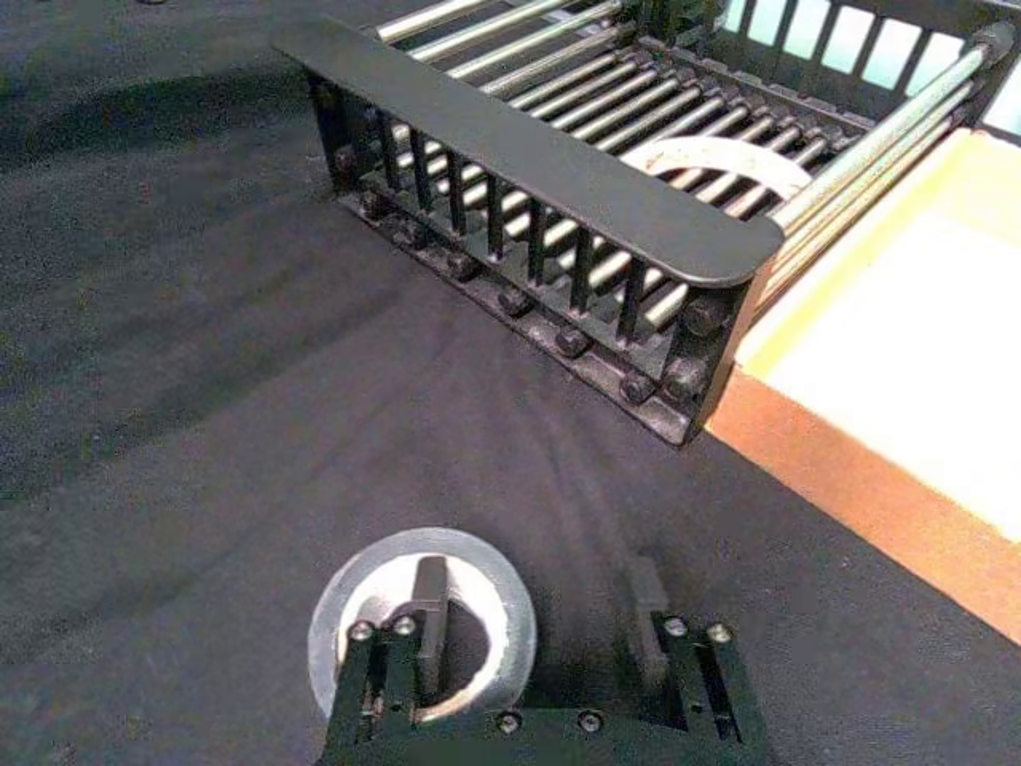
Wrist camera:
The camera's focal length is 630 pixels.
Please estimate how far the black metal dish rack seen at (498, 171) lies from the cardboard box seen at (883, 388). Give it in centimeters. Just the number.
17.0
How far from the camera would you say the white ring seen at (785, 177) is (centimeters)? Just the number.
29.3
